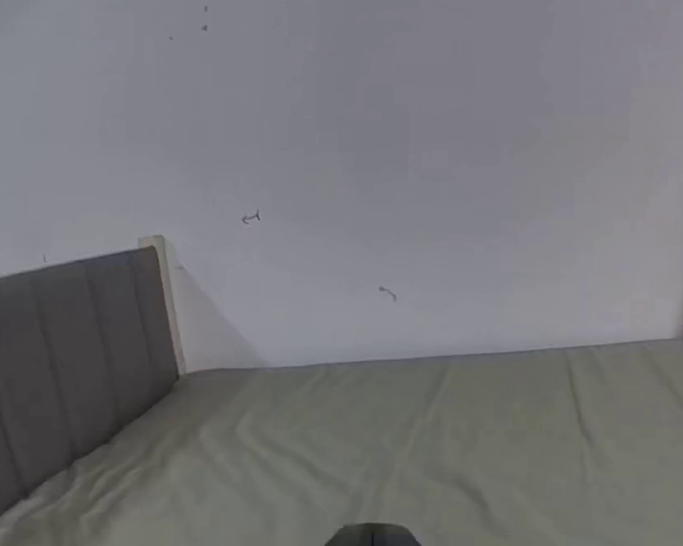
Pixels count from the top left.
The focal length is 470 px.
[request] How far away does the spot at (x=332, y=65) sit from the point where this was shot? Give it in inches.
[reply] Depth: 44 inches.
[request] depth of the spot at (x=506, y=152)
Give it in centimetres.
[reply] 108 centimetres.
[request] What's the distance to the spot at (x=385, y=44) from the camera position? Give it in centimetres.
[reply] Roughly 109 centimetres from the viewpoint.
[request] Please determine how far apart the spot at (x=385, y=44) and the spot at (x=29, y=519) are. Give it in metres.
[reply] It comes to 1.23 metres.
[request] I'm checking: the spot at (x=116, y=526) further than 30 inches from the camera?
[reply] no
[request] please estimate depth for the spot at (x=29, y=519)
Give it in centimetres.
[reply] The spot at (x=29, y=519) sits about 53 centimetres away.
